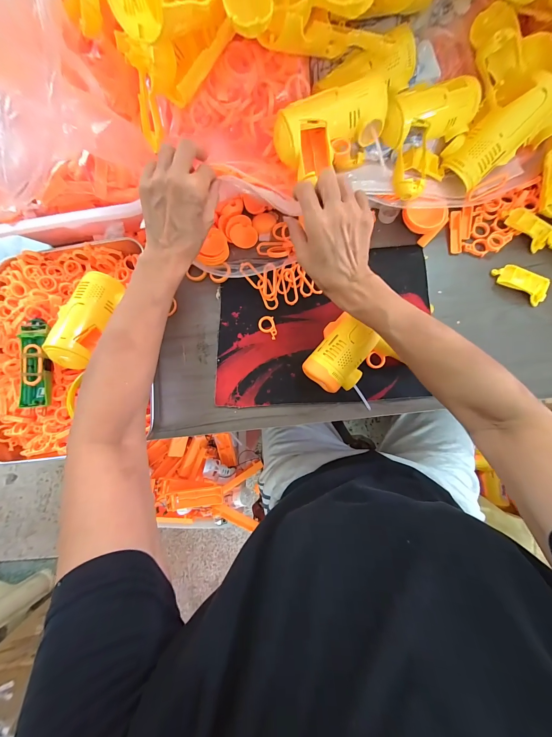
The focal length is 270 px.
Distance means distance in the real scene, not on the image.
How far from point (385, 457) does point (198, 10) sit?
0.582 meters

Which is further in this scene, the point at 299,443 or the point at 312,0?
the point at 299,443

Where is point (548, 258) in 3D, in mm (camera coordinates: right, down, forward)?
(393, -157, 390)

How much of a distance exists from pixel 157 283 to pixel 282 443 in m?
0.375

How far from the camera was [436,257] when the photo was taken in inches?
16.09

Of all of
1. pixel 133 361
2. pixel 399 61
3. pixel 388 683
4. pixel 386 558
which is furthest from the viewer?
pixel 399 61

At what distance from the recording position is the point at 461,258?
15.88 inches

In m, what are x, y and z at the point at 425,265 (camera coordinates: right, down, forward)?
(0.225, -0.155, 0.407)

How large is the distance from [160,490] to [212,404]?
0.887 feet

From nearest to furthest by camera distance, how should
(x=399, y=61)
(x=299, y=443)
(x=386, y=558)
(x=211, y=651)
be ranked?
(x=211, y=651), (x=386, y=558), (x=399, y=61), (x=299, y=443)

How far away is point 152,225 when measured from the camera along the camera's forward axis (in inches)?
11.87

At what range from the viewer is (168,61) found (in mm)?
295

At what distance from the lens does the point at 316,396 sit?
39.0 cm

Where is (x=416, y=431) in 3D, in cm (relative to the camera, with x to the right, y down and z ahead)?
(26.2, 11.8, 50.4)

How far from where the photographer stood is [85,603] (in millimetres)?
169

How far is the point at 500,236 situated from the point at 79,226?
0.620 metres

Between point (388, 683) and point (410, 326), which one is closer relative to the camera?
point (388, 683)

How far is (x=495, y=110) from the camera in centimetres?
34.6

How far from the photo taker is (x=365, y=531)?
24.0 centimetres

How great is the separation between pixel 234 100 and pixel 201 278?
226 millimetres

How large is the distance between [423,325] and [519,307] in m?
0.222

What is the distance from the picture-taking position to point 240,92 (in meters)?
0.340

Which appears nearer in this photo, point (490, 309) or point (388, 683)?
point (388, 683)
